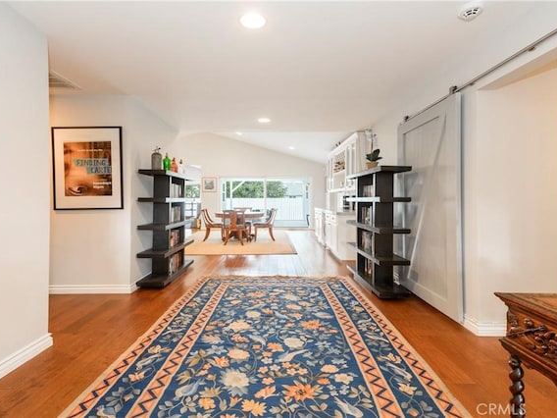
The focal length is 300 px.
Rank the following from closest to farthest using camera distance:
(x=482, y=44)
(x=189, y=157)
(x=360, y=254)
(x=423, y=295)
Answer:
(x=482, y=44) → (x=423, y=295) → (x=360, y=254) → (x=189, y=157)

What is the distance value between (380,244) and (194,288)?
221 centimetres

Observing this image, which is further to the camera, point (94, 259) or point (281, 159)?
point (281, 159)

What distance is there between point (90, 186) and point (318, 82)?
273cm

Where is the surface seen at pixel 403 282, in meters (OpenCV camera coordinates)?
(1.46, 0.86, 3.54)

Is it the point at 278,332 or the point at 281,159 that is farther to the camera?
the point at 281,159

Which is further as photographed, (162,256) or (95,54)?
(162,256)

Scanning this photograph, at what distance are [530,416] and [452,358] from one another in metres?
0.54

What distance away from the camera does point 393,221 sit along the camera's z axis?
3.61 meters

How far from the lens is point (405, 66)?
2659mm

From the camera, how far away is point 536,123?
232cm

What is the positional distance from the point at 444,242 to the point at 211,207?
28.4 ft

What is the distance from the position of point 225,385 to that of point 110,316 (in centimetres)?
161

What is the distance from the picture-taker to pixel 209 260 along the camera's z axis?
5153mm

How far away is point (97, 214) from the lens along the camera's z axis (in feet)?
10.8

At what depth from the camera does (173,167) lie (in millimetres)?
3930

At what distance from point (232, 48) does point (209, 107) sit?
1.59 metres

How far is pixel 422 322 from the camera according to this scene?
102 inches

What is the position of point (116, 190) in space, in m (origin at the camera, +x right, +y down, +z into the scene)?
(-1.84, -0.21, 3.29)

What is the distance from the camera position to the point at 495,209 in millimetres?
2334

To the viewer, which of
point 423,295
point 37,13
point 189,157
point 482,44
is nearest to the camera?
point 37,13

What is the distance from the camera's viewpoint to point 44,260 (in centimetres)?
202

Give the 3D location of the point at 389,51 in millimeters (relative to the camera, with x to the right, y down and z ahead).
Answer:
(877, -1245, 2378)
